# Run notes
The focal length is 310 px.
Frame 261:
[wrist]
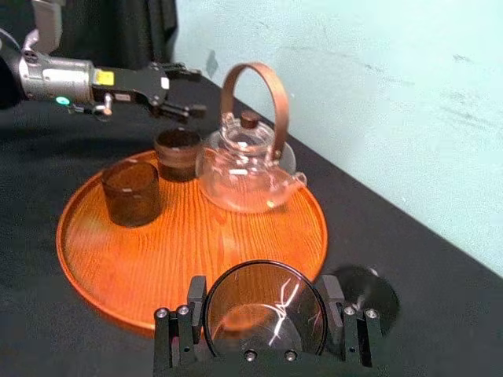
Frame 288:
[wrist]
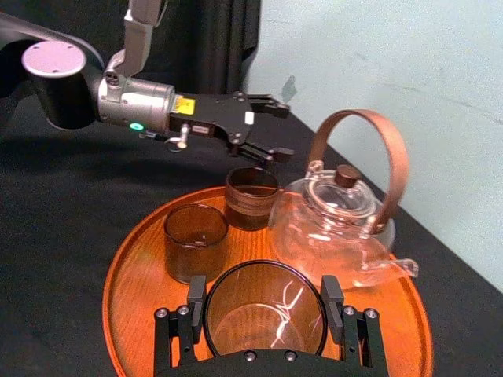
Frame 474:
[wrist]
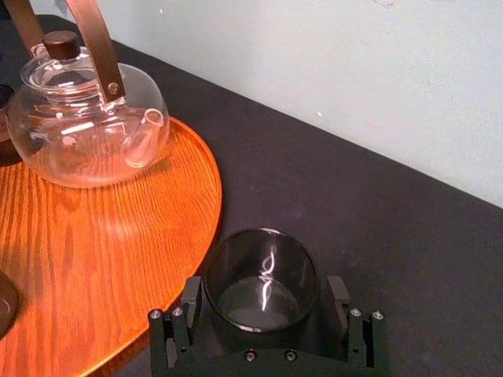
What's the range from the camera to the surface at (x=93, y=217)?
About 10.8 in
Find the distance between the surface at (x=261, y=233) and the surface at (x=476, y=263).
About 7.4 in
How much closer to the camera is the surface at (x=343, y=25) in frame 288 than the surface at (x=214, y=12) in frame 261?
7.5 in
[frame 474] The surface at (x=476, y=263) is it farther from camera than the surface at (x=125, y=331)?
Yes
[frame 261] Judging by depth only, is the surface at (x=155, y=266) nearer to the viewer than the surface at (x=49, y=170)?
Yes
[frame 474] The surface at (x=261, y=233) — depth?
About 8.1 in
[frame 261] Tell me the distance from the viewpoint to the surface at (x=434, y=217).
About 17.8 in
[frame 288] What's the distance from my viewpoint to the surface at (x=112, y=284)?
About 12.1 in
